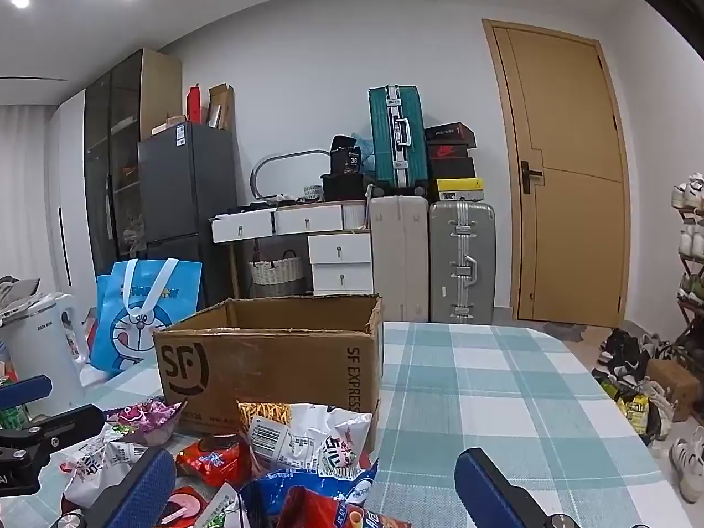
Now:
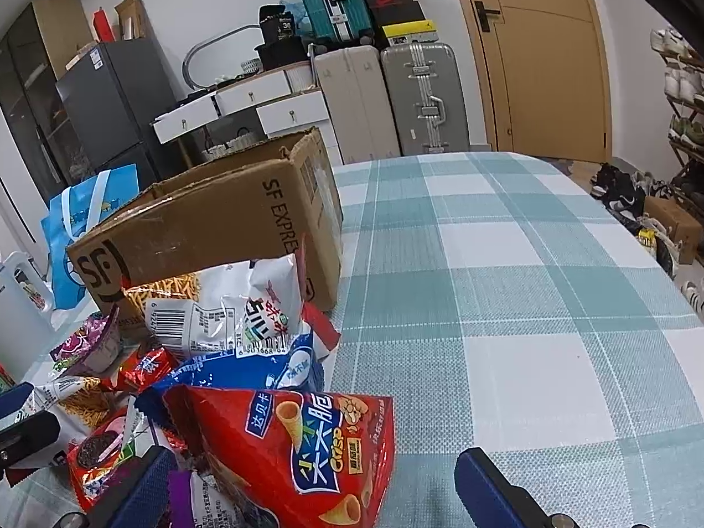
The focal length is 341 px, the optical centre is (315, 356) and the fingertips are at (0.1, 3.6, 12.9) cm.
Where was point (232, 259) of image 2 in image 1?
[313, 401]
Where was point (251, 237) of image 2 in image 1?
[324, 385]
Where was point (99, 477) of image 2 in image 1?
out of view
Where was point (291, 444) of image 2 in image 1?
out of view
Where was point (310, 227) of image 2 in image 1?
[373, 390]
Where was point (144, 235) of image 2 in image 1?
[236, 353]
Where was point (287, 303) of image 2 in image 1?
[358, 446]
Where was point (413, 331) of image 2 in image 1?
[429, 480]
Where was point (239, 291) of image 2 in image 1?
[319, 428]
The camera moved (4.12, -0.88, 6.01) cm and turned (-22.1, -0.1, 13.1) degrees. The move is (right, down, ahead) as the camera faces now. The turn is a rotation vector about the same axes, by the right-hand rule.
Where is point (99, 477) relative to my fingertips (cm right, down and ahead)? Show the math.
In image 1: out of view, so can't triangulate
Depth by eye ≈ 14.3 cm
Right of the camera ≈ -11.2 cm
Down from the camera ≈ 6.3 cm
Offset = (right, down, depth) − fingertips = (-11.2, 6.3, 14.3) − (0.1, 3.6, 12.9) = (-11.3, 2.7, 1.4) cm
Between the fingers? no
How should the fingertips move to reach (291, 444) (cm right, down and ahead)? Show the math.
In image 1: out of view, so can't triangulate
Depth by eye ≈ 11.4 cm
Right of the camera = (x − centre x) × depth ÷ focal length = (291 − 315) × 11.4 ÷ 341 = -0.8 cm
Down from the camera = (y − centre y) × depth ÷ focal length = (444 − 356) × 11.4 ÷ 341 = 2.9 cm
Offset = (right, down, depth) − fingertips = (-0.8, 2.9, 11.4) − (0.1, 3.6, 12.9) = (-0.9, -0.7, -1.5) cm
Between the fingers? maybe
